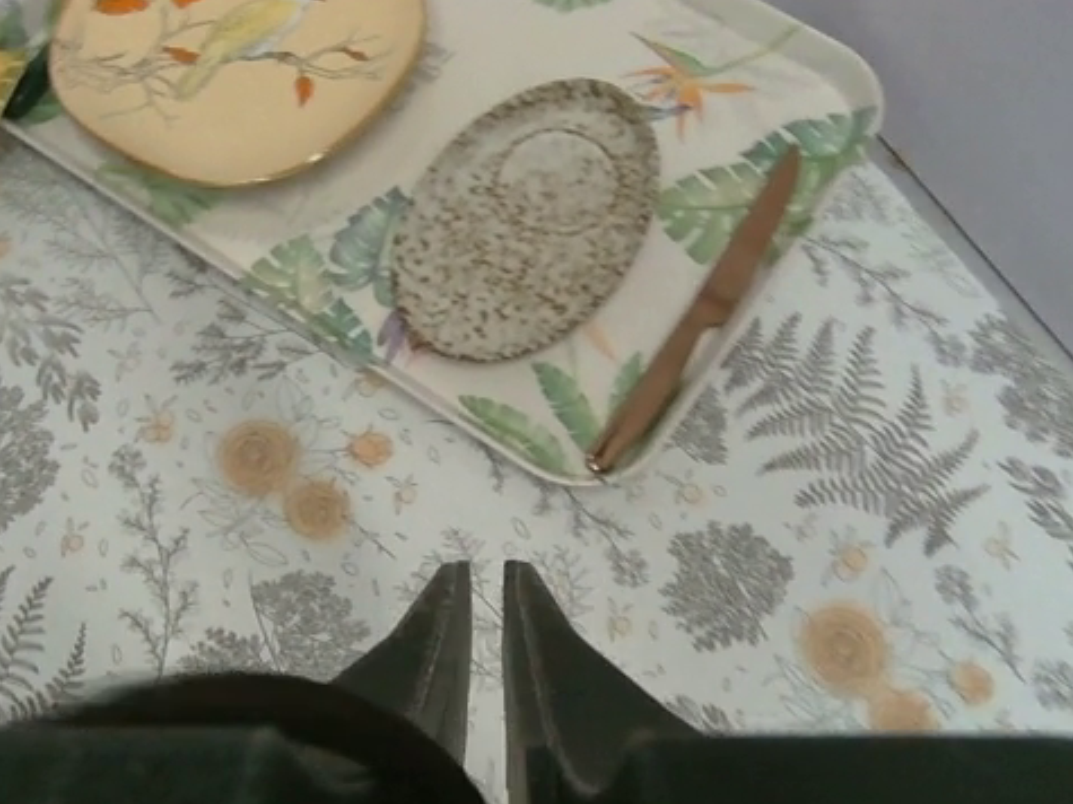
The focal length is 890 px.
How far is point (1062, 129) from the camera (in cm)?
40.9
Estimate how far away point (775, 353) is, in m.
0.448
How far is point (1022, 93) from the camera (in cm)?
41.8
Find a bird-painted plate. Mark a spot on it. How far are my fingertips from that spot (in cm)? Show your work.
Where the fingertips would meet: pixel (487, 582), depth: about 14.9 cm
Bird-painted plate: pixel (231, 46), depth: about 49.3 cm
Forward = object depth - fingertip depth = 49.3 - 14.9 = 34.4 cm
Right of the fingertips: about -14.7 cm
Down from the fingertips: about -25.6 cm
Straight-line distance = sqrt(forward^2 + right^2 + down^2) = sqrt(34.4^2 + (-14.7)^2 + (-25.6)^2) = 45.3 cm
